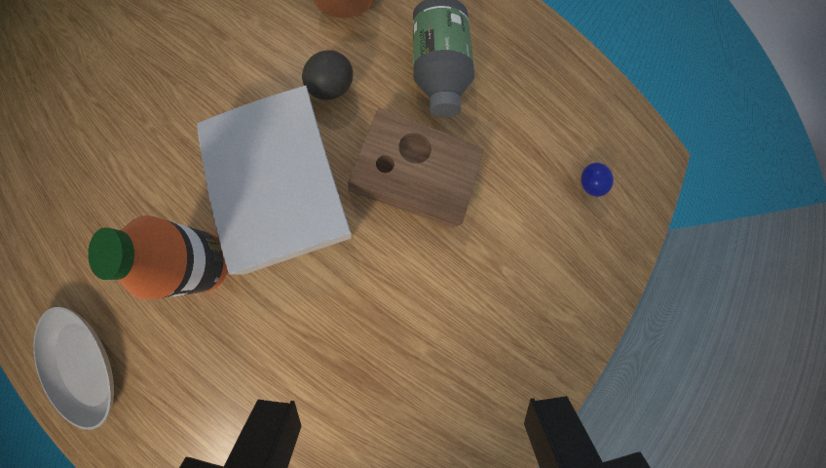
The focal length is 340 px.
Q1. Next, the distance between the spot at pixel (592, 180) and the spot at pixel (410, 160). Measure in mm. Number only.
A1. 203

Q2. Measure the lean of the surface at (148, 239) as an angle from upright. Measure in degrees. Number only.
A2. 28

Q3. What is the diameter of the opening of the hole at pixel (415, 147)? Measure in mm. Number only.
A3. 30

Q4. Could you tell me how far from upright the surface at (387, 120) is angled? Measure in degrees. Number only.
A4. 90

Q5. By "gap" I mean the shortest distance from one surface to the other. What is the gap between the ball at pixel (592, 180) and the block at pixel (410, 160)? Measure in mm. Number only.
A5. 131

